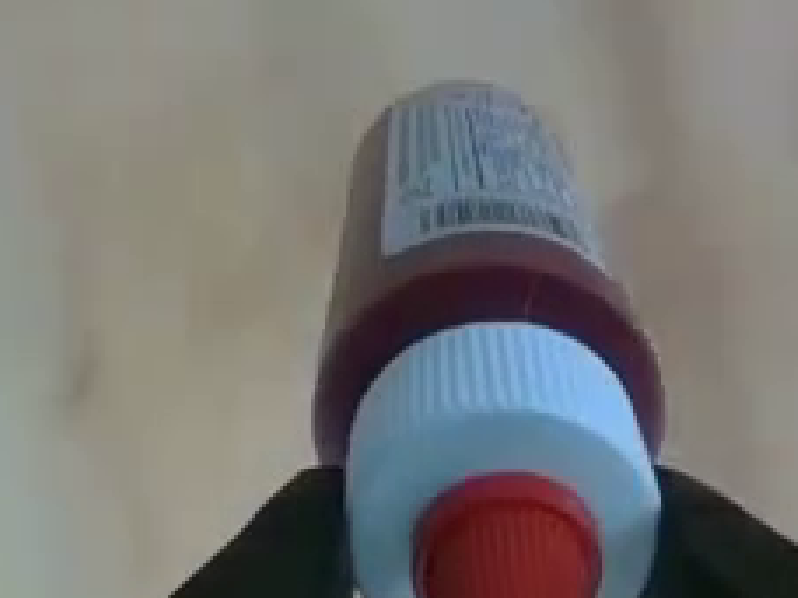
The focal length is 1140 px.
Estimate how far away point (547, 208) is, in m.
0.12
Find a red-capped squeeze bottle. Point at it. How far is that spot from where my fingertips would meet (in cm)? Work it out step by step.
Where the fingertips would meet: at (515, 540), depth ~ 10.9 cm
Red-capped squeeze bottle: at (491, 400), depth ~ 9.2 cm
Ahead = object depth - fingertip depth = 9.2 - 10.9 = -1.7 cm
Right of the fingertips ~ -0.4 cm
Down from the fingertips ~ -1.4 cm
Total distance = sqrt(ahead**2 + right**2 + down**2) = sqrt((-1.7)**2 + (-0.4)**2 + (-1.4)**2) = 2.2 cm
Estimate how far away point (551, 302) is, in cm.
10.4
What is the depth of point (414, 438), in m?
0.09
